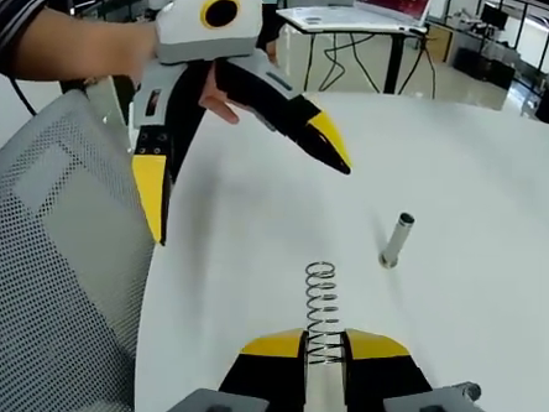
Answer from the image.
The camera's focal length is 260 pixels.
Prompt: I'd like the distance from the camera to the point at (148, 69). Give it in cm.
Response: 15.4cm

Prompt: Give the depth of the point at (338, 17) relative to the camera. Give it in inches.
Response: 18.6in

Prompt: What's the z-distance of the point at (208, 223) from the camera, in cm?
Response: 26.4cm

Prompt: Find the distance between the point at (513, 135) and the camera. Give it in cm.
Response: 43.6cm

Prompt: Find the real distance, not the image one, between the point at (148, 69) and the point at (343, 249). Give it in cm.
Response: 22.1cm

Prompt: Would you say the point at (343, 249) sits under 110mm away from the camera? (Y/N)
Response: N

